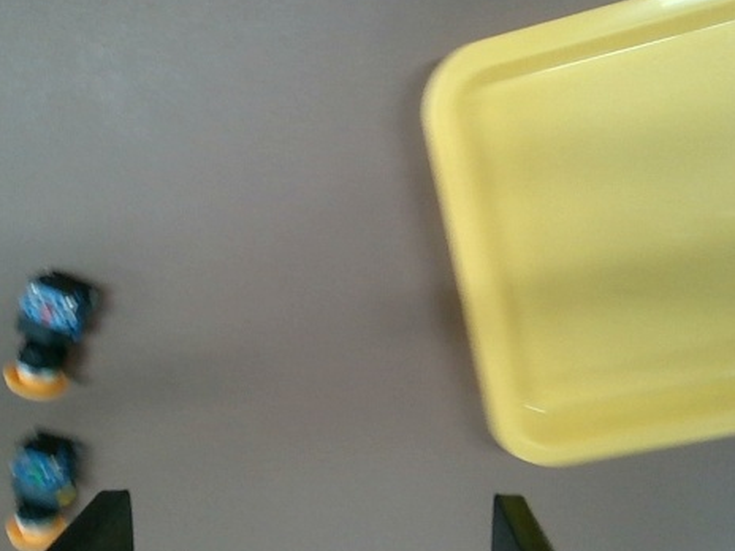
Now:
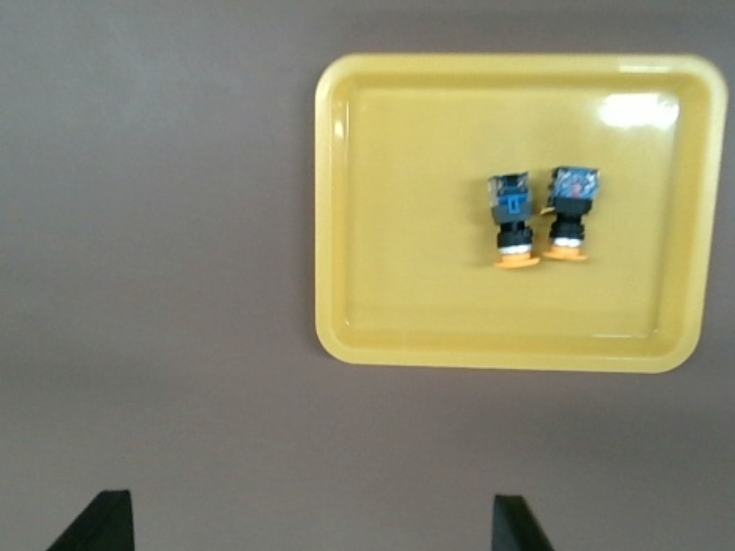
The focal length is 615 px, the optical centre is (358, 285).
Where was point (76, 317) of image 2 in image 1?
[172, 476]
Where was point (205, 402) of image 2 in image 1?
[362, 539]
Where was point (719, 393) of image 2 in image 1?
out of view
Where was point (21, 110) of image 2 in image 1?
[19, 239]
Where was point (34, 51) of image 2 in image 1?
[10, 156]
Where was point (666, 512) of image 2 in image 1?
out of view
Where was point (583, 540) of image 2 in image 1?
out of view
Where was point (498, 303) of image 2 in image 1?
[734, 330]
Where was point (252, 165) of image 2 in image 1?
[351, 232]
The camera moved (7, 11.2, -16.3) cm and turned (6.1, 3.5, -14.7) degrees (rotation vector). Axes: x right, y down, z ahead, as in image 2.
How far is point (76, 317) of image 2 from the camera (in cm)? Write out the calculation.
Match in image 1: (172, 476)
Lens distortion: small
Without the rotation = (172, 476) rotated by (-6.1, -3.5, 14.7) degrees = (69, 493)
Shift in y = 493 - 317 = 176 px
Pixels from centre = 493 - 285 = 208 px
Depth = (focal length * move down - pixels from centre * move ahead) / shift = (615 * 11.2 - 208 * (-16.3)) / 176 = (6888 - (-3390.4)) / 176 = 10278.4 / 176 = 58.4 cm
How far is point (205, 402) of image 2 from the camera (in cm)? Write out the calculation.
Match in image 1: (362, 539)
Lens distortion: small
Without the rotation = (362, 539) rotated by (-6.1, -3.5, 14.7) degrees = (247, 607)
Shift in y = 607 - 402 = 205 px
Pixels from centre = 607 - 285 = 322 px
Depth = (focal length * move down - pixels from centre * move ahead) / shift = (615 * 11.2 - 322 * (-16.3)) / 205 = (6888 - (-5248.6)) / 205 = 12136.6 / 205 = 59.2 cm
